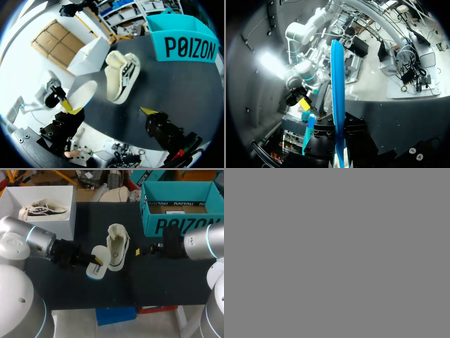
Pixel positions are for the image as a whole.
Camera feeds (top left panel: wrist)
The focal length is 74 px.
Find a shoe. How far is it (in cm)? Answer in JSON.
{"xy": [120, 75], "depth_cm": 26.3}
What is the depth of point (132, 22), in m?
1.717
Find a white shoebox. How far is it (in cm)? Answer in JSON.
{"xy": [92, 55], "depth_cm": 47.8}
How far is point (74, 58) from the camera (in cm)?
71.5
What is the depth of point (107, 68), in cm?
31.1
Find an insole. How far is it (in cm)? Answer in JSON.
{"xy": [82, 92], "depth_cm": 26.2}
